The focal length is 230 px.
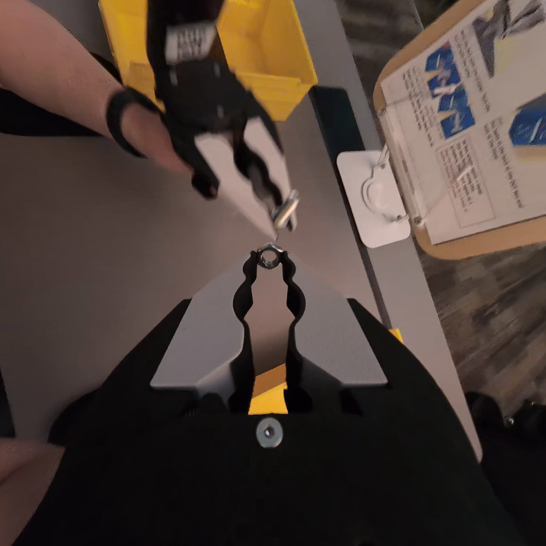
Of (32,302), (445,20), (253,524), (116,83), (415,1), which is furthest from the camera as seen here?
(415,1)

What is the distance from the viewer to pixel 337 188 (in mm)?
503

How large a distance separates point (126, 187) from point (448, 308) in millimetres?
2051

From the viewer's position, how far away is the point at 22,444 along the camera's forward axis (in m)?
0.258

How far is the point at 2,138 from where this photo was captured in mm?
297

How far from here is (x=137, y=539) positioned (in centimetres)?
3.7

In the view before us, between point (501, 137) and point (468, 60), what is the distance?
11.6 cm

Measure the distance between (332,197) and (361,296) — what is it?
0.718ft

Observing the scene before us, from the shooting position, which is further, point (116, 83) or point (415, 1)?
point (415, 1)

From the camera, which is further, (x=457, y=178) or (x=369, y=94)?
(x=369, y=94)

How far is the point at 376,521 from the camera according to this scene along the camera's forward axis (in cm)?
3.9

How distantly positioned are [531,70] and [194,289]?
0.519 m

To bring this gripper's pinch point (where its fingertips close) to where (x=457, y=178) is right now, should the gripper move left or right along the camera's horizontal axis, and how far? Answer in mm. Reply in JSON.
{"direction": "right", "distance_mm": 271}

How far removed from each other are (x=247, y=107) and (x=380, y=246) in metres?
0.428

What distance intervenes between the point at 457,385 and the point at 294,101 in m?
0.722

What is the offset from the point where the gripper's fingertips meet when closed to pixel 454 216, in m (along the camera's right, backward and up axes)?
(0.279, -0.196, 0.073)

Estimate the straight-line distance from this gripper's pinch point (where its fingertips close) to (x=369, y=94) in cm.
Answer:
223.0

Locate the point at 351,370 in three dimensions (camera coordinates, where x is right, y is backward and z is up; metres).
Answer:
(0.023, -0.067, -0.029)

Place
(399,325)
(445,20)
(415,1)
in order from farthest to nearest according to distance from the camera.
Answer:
(415,1)
(399,325)
(445,20)

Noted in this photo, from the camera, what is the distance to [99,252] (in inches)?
12.55

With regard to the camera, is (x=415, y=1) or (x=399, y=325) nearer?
(x=399, y=325)

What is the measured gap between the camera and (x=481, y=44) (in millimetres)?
302

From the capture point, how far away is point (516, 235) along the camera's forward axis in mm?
314

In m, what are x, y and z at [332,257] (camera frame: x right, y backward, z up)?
(0.121, -0.469, 0.031)

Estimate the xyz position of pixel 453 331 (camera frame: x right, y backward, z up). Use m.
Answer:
(1.304, -1.656, -0.424)

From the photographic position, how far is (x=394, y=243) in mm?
544

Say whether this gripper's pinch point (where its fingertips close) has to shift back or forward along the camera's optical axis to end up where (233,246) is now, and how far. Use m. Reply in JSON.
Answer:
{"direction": "forward", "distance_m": 0.240}
